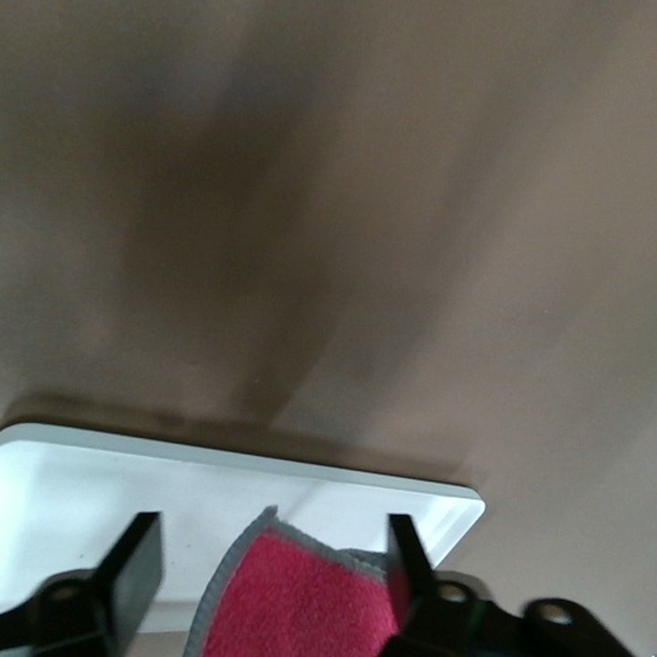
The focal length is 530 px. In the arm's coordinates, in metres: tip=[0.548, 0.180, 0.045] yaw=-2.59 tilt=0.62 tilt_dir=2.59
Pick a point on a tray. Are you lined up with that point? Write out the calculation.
Tray: pixel (73, 479)
Spot straight below the gripper: (274, 535)
Gap right in the image ≈ -0.061 m
Gap up in the image ≈ 0.000 m
Image right, in the arm's axes = (cos(yaw), sin(yaw)) = (cos(-2.59), sin(-2.59)) = (-0.852, -0.524)
Image up, in the arm's axes = (-sin(yaw), cos(yaw)) = (0.524, -0.852)
Move = gap right × image right + gap up × image up = -0.061 × (-0.852, -0.524) + 0.000 × (0.524, -0.852) = (0.052, 0.032) m
Goal = tip + move = (0.548, 0.180) + (0.052, 0.032) = (0.600, 0.212) m
Distance to move = √(0.052² + 0.032²) = 0.061 m
Lined up (within 0.02 m)? 0.061 ≥ 0.02, so no
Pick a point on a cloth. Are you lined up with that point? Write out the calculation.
Cloth: pixel (304, 602)
Spot straight below the gripper: (274, 535)
Gap right in the image ≈ 0.001 m
Gap up in the image ≈ 0.004 m
Image right, in the arm's axes = (cos(yaw), sin(yaw)) = (cos(-2.59), sin(-2.59)) = (-0.852, -0.524)
Image up, in the arm's axes = (-sin(yaw), cos(yaw)) = (0.524, -0.852)
Move = gap right × image right + gap up × image up = 0.001 × (-0.852, -0.524) + 0.004 × (0.524, -0.852) = (0.001, -0.004) m
Goal = tip + move = (0.548, 0.180) + (0.001, -0.004) = (0.549, 0.176) m
Distance to move = √(0.001² + (-0.004)²) = 0.004 m
Lined up (within 0.02 m)? 0.004 < 0.02, so yes
